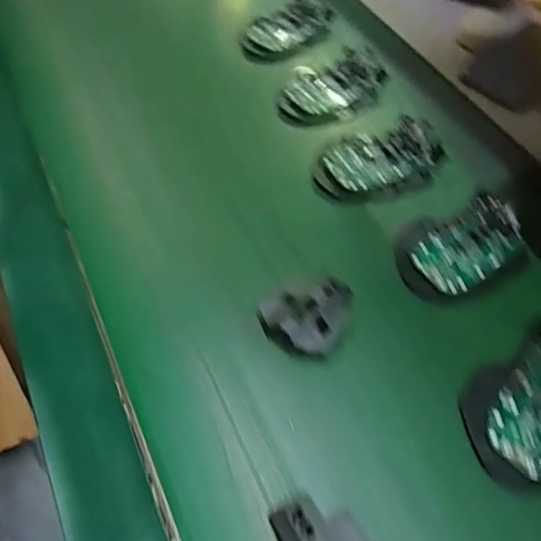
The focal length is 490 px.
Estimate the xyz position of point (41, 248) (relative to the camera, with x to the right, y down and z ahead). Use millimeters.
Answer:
(-175, -17, 366)

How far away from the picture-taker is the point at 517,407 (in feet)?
1.028

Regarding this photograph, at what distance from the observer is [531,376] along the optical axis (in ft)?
1.062

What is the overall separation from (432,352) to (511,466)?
11.1 cm

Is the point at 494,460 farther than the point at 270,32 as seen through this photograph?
No

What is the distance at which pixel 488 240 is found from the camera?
0.384 metres

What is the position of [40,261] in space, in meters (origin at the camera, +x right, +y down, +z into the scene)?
(-0.173, -0.007, 0.362)

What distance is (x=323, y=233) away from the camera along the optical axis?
0.422m

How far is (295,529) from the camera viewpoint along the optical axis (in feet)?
0.853

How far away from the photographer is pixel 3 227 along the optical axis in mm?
376

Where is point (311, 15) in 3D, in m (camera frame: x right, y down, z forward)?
(0.043, -0.272, 0.531)

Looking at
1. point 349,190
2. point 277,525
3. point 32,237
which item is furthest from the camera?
point 349,190

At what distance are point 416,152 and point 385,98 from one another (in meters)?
0.078

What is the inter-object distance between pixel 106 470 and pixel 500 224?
0.325m

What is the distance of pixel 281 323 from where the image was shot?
1.042ft

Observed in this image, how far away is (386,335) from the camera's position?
0.419 m

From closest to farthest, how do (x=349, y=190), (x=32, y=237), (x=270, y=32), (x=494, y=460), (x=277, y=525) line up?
(x=277, y=525), (x=494, y=460), (x=32, y=237), (x=349, y=190), (x=270, y=32)

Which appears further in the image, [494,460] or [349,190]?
[349,190]

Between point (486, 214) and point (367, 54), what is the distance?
0.664ft

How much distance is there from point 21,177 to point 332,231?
0.857 ft

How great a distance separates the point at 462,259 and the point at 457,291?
29mm

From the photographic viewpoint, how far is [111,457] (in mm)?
288

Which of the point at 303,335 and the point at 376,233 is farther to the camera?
the point at 376,233
